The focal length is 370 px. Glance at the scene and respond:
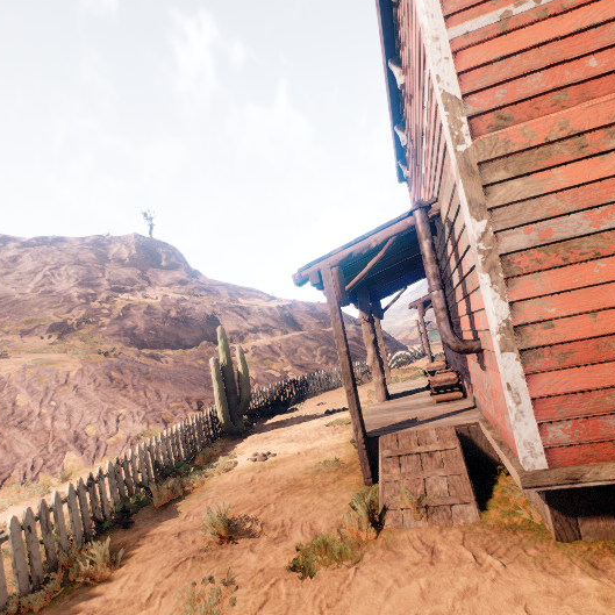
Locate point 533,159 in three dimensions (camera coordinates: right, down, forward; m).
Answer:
(1.98, -1.28, 3.26)

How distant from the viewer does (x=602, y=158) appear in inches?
122

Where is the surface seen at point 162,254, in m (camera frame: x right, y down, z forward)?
(-18.17, -6.56, 48.00)

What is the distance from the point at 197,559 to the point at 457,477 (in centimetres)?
318

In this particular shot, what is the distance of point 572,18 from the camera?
3251 millimetres

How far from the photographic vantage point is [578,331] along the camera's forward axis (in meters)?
3.05

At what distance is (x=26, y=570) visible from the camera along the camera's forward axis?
423 cm

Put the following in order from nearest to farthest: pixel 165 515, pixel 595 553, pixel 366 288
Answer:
pixel 595 553 → pixel 165 515 → pixel 366 288

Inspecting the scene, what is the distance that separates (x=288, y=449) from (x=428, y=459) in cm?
440

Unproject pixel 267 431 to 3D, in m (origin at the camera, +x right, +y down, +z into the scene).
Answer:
(-1.16, 3.75, 10.98)

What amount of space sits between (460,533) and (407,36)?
585cm

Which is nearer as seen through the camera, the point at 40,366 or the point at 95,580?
the point at 95,580

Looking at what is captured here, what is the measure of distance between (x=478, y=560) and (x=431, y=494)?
1096 mm

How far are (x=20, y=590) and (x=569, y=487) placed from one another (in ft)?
19.0

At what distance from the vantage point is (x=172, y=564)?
4.20 metres

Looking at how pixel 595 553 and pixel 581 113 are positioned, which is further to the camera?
pixel 581 113

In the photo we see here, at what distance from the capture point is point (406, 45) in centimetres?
527

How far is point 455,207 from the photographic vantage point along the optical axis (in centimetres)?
402

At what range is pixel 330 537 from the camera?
370cm

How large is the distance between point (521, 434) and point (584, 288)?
4.42 feet

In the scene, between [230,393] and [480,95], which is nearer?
[480,95]

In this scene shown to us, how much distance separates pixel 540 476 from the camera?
9.75 feet

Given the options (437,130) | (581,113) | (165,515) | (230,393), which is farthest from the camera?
(230,393)
